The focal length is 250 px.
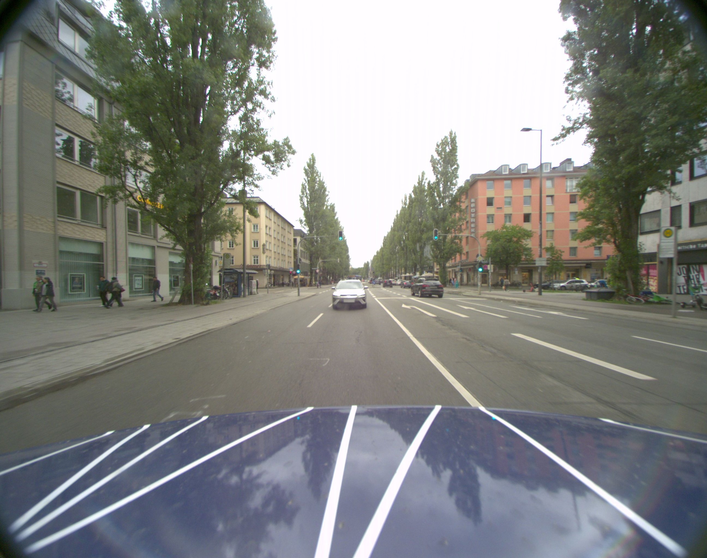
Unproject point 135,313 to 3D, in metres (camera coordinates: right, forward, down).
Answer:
(-11.06, 12.54, 1.61)

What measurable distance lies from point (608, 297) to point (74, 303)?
109 ft

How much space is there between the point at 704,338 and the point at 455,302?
10.2 m

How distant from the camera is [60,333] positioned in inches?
318

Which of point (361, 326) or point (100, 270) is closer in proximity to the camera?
point (361, 326)

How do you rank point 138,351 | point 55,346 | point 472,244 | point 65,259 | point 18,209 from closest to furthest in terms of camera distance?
point 138,351
point 55,346
point 18,209
point 65,259
point 472,244

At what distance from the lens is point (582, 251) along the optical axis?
40.8 meters

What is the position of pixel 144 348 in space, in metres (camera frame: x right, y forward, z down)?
(-5.32, 6.28, 1.69)

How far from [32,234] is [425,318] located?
67.6ft

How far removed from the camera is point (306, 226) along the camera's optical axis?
5576cm

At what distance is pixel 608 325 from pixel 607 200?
1096 centimetres

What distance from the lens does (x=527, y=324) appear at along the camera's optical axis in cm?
865

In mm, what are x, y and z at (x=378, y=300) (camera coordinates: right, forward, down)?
(1680, 17792, 1370)

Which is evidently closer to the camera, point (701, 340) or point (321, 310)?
point (701, 340)

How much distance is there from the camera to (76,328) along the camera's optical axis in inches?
343

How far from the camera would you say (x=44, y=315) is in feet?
39.0

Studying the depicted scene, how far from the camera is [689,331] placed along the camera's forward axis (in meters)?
7.69

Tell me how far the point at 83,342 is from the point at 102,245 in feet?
47.6

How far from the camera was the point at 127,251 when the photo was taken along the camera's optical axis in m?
18.5

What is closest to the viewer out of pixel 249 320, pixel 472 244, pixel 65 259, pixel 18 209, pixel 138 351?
pixel 138 351

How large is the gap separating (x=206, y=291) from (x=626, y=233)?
1003 inches

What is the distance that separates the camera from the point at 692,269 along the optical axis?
17887 mm

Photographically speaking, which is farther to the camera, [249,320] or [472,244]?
[472,244]
